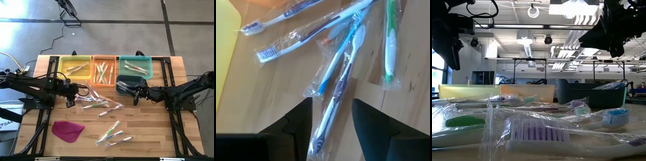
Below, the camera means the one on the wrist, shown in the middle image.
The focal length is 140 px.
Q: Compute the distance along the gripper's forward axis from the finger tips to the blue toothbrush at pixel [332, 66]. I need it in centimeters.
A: 8.9 cm
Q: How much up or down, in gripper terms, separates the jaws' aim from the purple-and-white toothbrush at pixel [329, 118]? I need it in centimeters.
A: Down 5.7 cm
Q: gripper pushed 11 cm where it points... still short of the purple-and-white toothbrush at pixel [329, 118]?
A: No
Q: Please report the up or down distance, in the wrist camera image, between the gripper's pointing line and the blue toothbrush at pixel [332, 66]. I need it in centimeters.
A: Up 0.9 cm
